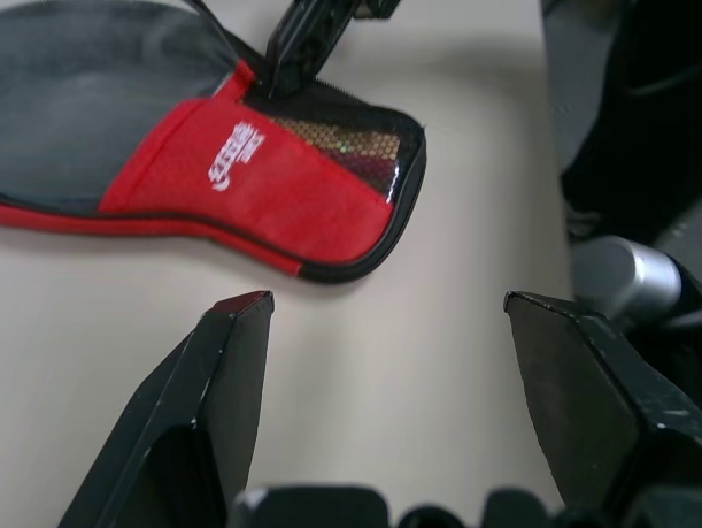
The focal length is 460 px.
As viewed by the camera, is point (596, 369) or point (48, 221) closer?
point (596, 369)

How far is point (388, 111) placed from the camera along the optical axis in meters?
0.241

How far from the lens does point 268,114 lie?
23.5 centimetres

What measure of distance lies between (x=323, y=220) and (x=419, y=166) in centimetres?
6.0

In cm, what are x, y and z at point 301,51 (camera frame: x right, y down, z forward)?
(-2.6, -11.0, 23.4)

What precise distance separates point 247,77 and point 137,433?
22.2 centimetres

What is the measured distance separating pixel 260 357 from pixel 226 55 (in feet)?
0.677

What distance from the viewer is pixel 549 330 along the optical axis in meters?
0.082

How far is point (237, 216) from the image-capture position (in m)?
0.197

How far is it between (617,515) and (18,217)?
0.238 m

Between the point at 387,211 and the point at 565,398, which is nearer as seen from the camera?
the point at 565,398

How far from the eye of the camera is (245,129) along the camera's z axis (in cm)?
20.8

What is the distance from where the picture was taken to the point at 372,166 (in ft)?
0.720

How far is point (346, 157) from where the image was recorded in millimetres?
222

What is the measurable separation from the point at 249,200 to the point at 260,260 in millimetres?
27

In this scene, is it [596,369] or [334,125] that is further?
[334,125]

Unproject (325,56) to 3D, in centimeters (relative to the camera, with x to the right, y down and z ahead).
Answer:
(-1.4, -11.2, 24.5)

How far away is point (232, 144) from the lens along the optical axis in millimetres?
204

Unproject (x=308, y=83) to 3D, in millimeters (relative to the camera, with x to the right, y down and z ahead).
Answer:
(-23, -99, 248)

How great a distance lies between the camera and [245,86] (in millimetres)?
242
